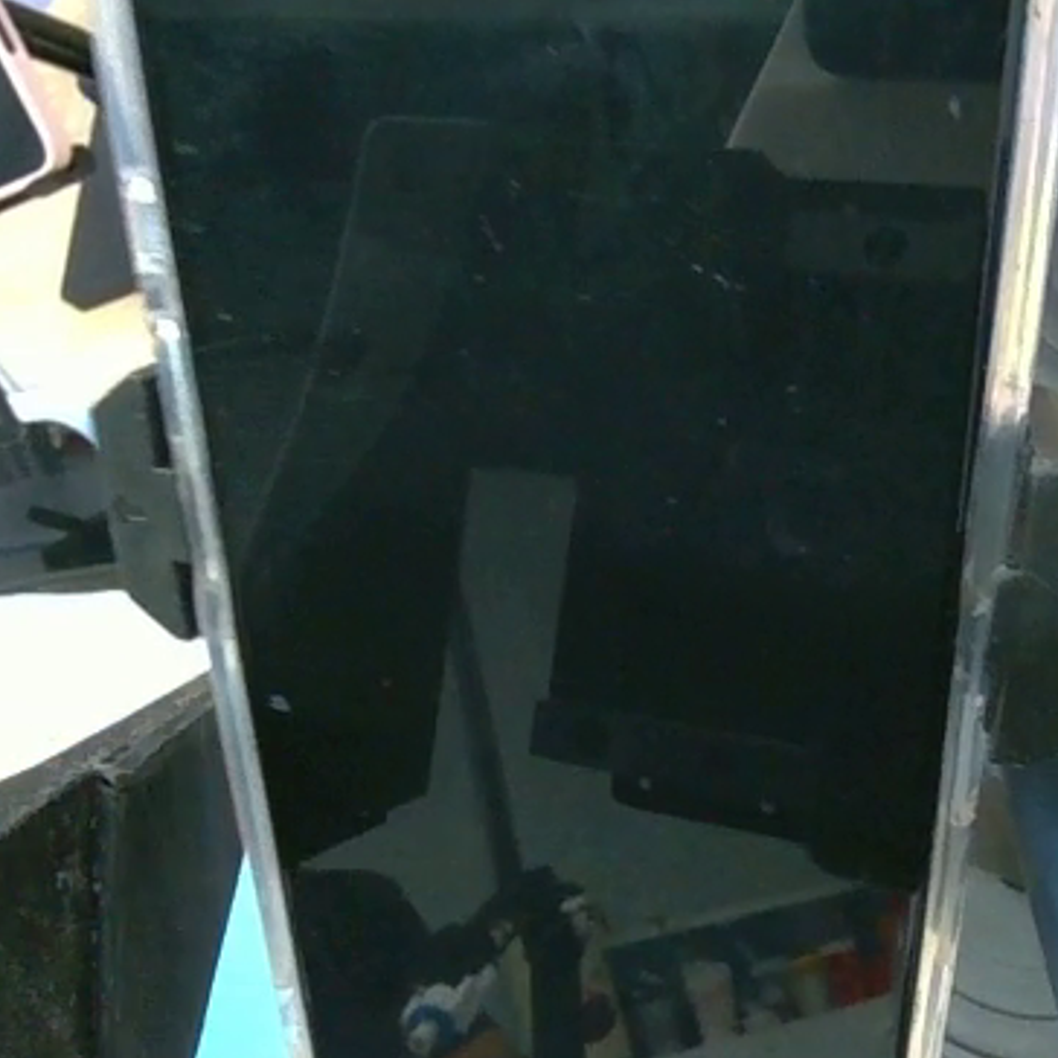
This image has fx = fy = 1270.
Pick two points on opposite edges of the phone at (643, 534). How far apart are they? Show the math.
Actual size: about 7.3 cm
Opposite edges: (193, 534), (1004, 534)
Size in the image = 1004 - 193 = 811 px
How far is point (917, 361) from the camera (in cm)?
10.1
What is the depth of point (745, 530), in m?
0.11
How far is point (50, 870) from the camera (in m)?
0.10
